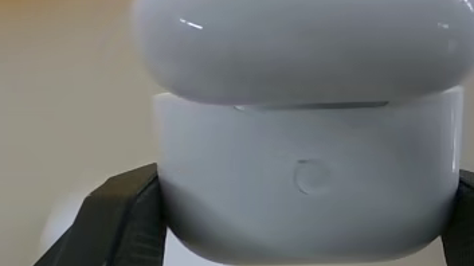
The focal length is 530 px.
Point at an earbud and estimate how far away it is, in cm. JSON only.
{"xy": [312, 65], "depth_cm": 7.3}
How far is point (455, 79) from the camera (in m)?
0.076
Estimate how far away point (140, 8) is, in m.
0.075
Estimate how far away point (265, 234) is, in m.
0.088
